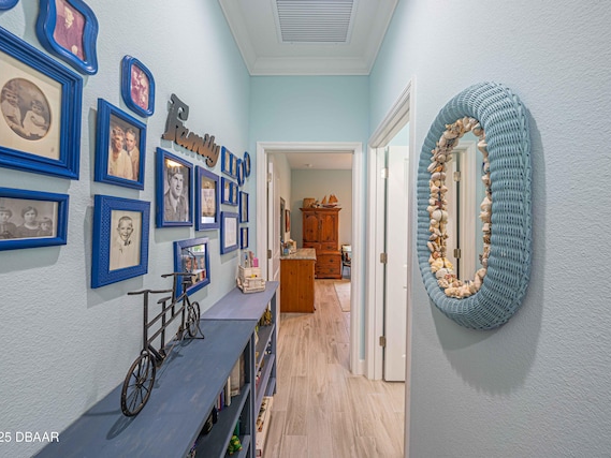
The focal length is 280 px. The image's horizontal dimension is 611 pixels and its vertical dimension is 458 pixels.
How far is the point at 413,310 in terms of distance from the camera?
1.30 m

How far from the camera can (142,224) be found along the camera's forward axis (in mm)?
946

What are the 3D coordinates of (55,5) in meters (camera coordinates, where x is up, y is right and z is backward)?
(0.48, -0.53, -0.62)

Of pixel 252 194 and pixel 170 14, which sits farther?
pixel 252 194

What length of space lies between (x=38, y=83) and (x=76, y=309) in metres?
0.51

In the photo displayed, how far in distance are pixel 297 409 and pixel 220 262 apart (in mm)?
1243

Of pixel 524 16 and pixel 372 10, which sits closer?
pixel 524 16

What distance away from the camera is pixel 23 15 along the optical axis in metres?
0.58

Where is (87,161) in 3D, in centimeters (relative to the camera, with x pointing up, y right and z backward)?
(17, -55, -74)

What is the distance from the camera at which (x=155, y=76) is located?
1044 mm

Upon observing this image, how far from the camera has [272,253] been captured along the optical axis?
2632 mm

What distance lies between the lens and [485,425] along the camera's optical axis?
0.78 m

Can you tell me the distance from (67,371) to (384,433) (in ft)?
6.12

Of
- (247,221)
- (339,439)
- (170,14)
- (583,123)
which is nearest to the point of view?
(583,123)

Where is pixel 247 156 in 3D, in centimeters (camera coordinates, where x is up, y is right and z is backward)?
(60, -47, -234)

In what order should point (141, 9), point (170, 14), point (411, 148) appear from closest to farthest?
point (141, 9) < point (170, 14) < point (411, 148)

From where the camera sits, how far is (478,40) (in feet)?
2.74

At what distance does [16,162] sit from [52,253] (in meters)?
0.20

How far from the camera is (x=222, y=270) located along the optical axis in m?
1.77

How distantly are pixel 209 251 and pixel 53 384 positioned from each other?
93 cm

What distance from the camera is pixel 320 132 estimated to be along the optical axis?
2.44 meters

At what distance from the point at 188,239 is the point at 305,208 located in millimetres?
5569

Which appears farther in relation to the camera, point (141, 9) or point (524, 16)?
point (141, 9)
